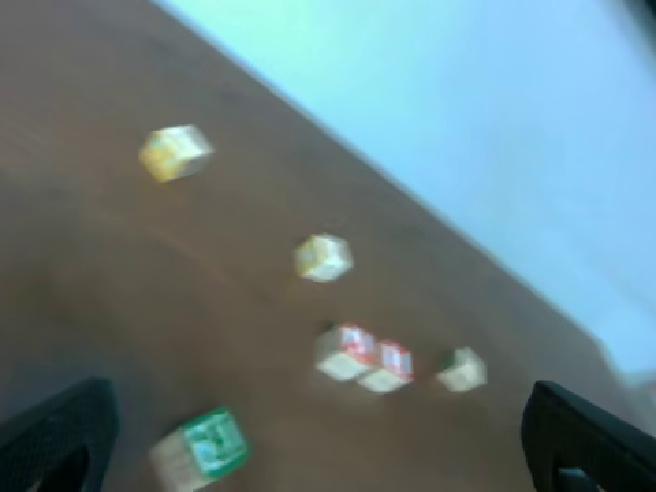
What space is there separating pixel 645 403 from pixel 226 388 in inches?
44.69

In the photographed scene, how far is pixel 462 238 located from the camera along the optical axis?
2.439 feet

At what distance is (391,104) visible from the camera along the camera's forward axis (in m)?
0.643

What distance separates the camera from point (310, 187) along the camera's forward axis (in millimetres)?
491

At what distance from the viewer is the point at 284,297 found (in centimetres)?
36.2

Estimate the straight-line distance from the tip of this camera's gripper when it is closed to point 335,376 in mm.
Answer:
267

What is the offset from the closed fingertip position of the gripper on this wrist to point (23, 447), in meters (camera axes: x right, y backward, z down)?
(-0.043, 0.029, -0.003)

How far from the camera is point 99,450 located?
0.088m

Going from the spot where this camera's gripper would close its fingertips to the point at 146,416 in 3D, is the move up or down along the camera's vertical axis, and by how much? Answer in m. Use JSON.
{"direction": "down", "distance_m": 0.057}

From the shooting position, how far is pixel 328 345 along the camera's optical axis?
36.0 centimetres

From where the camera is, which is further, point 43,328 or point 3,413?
point 43,328

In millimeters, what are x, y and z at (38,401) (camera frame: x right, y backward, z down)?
(-136, -203, 73)

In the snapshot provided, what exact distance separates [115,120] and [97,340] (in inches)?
7.25

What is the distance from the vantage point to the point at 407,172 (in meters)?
0.722

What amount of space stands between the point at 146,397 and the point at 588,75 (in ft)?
2.241

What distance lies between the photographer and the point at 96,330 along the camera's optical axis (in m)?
0.241

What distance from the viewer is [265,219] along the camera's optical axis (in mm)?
402

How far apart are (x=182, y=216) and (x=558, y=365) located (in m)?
0.657

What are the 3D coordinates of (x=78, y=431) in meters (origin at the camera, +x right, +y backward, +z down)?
(-0.046, -0.081, 0.034)

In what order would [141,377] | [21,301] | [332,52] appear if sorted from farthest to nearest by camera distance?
[332,52] > [141,377] > [21,301]

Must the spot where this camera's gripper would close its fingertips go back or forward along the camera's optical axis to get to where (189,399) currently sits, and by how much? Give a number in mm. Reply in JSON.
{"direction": "forward", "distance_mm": 161}

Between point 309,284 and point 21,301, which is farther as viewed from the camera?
point 309,284

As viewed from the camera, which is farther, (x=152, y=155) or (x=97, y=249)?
(x=152, y=155)

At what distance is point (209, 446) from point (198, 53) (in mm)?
419

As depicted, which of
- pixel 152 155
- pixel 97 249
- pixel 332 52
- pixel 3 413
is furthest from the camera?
pixel 332 52

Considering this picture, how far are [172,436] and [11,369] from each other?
8.2 centimetres

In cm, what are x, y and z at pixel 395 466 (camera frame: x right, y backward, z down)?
(5.2, -34.2, 17.0)
